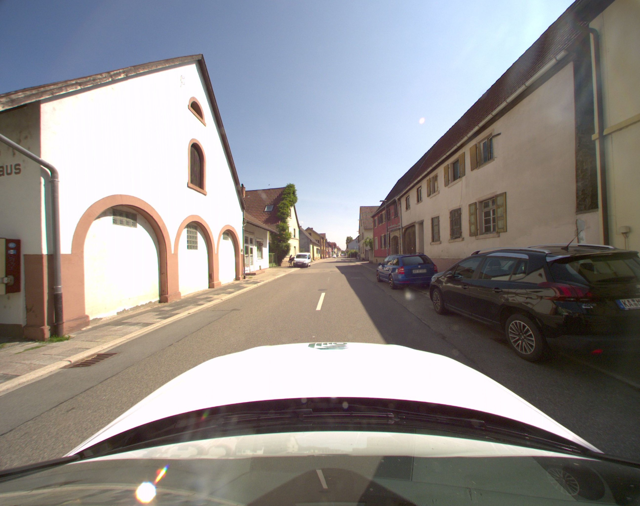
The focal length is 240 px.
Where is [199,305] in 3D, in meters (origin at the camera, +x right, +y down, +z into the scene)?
(-3.99, 1.69, 7.64)

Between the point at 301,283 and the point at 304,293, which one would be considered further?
the point at 301,283

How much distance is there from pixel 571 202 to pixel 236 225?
47.0 feet

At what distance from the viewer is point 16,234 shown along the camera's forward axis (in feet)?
15.4

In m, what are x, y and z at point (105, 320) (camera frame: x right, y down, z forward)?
(-5.37, 1.67, 5.87)

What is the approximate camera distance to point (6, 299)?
4805 mm

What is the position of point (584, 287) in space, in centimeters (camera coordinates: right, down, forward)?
(303, 41, 279)

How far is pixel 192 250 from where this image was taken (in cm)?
1015

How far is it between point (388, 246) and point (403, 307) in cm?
1741

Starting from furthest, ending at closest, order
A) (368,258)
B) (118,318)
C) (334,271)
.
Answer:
(368,258), (334,271), (118,318)

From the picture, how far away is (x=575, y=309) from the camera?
2742mm

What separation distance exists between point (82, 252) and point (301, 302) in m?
5.38

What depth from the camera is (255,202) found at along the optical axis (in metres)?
33.2

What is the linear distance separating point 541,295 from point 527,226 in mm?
5847

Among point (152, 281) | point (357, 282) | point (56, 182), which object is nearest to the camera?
point (56, 182)

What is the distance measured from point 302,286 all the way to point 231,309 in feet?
15.1

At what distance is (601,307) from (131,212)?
997 centimetres

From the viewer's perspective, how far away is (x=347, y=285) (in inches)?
436

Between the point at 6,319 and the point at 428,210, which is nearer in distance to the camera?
the point at 6,319

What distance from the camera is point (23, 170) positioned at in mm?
4727

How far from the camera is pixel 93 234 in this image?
5827 mm

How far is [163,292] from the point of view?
8107mm

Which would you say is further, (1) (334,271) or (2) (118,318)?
(1) (334,271)
